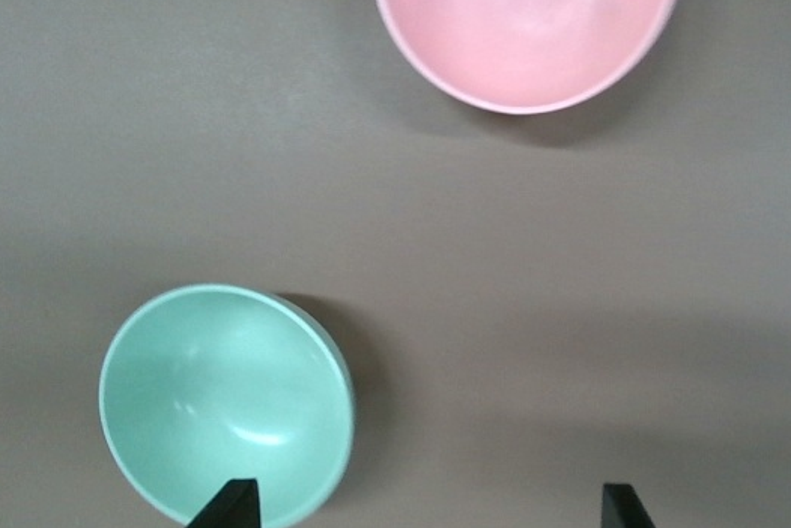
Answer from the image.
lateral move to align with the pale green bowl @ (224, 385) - left: 0.137 m
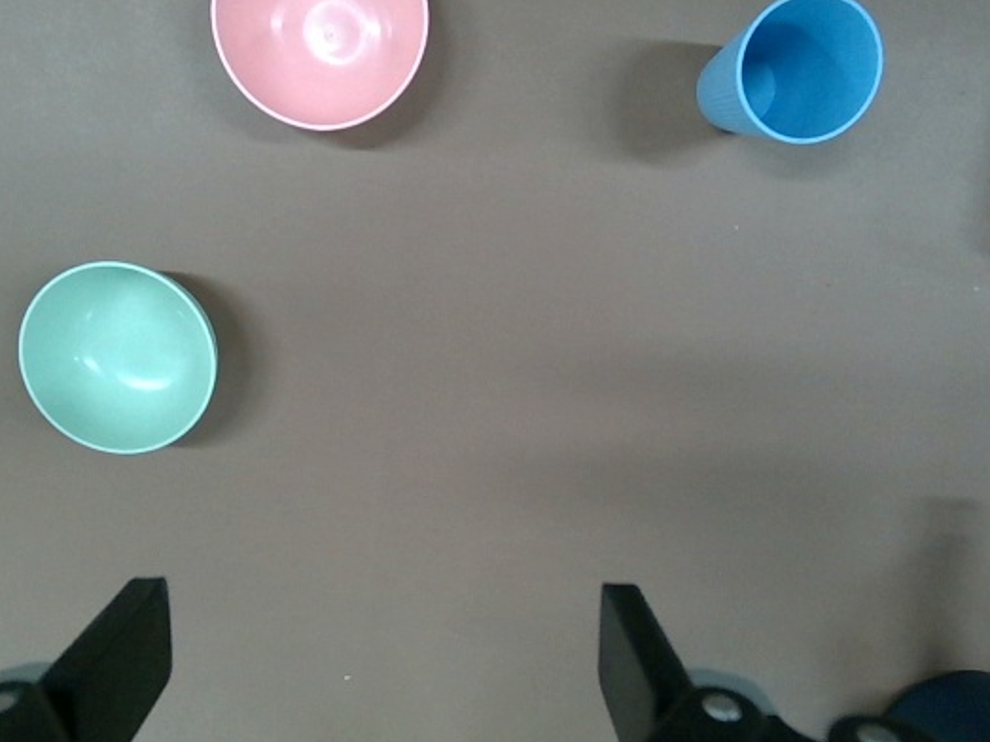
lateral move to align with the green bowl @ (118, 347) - left: 0.226 m
